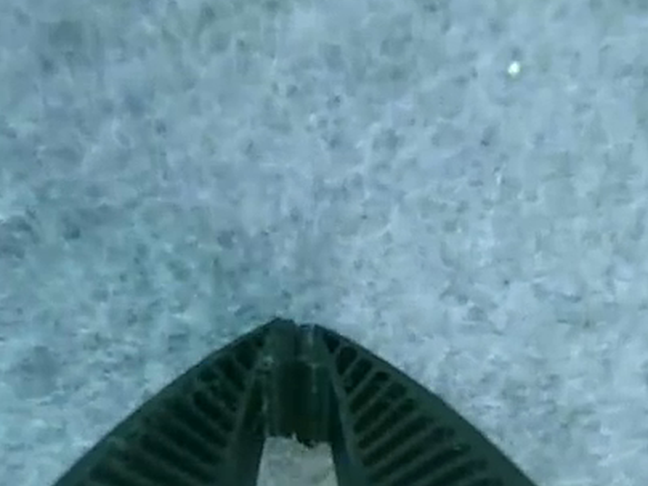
<question>From where this photo was taken, how far away is pixel (249, 350)? Tell me briefly.</question>
<answer>Judging by eye, pixel (249, 350) is 0.112m from the camera.</answer>
<question>Estimate depth: pixel (621, 180). Tell me briefly.</question>
<answer>In camera coordinates, pixel (621, 180) has a depth of 0.111m.</answer>
<question>How far away does pixel (26, 76) sit from the point where this was shot? Tell me briefly.</question>
<answer>The camera sees pixel (26, 76) at a depth of 0.107m.</answer>
<question>Looking at this photo, what's the depth of pixel (454, 467)? Tell me briefly.</question>
<answer>The distance between the lens and pixel (454, 467) is 0.092m.</answer>
<question>How much distance lies between pixel (552, 344) and pixel (249, 350), point to point? Tell me briefly.</question>
<answer>The straight-line distance between pixel (552, 344) and pixel (249, 350) is 0.050m.</answer>
<question>Estimate how far from the lens pixel (552, 344) is. Tell me briefly.</question>
<answer>The camera depth at pixel (552, 344) is 0.119m.</answer>
